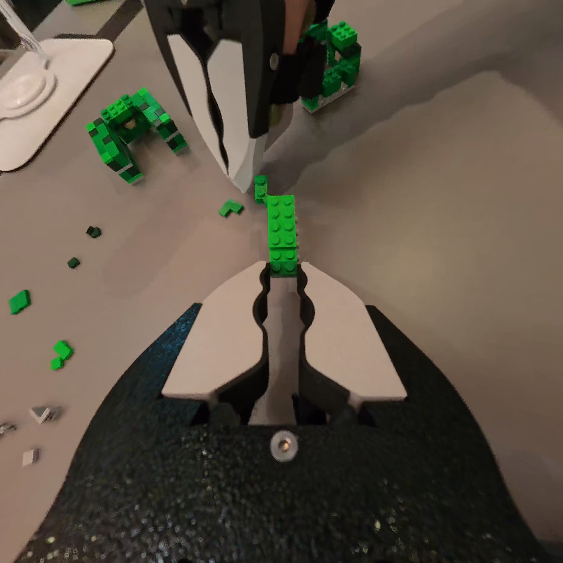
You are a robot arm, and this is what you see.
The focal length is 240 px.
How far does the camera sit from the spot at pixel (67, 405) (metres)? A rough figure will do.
About 0.17 metres.

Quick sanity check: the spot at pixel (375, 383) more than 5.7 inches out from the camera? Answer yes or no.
No.

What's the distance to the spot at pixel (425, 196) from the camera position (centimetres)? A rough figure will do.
About 17 centimetres.

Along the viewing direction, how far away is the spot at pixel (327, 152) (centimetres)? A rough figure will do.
About 20 centimetres.

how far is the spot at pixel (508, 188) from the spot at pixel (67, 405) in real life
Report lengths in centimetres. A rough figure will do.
About 35 centimetres.

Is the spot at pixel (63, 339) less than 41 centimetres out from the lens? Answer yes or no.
Yes.

